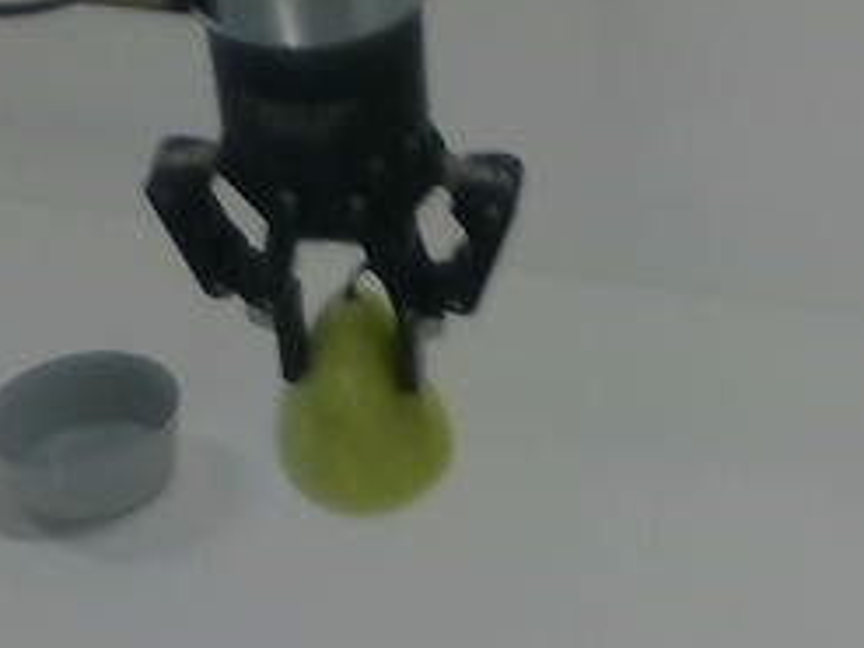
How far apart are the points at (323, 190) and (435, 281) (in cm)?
5.9
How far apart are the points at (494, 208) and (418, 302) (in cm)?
5.7
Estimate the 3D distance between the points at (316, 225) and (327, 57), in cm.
9.3
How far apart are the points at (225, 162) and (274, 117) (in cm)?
5.5
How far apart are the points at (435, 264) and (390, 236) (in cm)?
3.9
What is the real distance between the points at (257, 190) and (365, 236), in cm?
4.3
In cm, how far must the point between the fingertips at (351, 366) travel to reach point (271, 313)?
4.5
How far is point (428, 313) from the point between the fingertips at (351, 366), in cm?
5.1
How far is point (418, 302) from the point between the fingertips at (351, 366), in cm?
5.8
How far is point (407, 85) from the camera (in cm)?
71.8
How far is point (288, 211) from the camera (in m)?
0.761
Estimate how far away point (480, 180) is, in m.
0.753
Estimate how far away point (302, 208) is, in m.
0.770
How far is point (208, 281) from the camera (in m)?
0.803
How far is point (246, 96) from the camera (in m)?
0.712
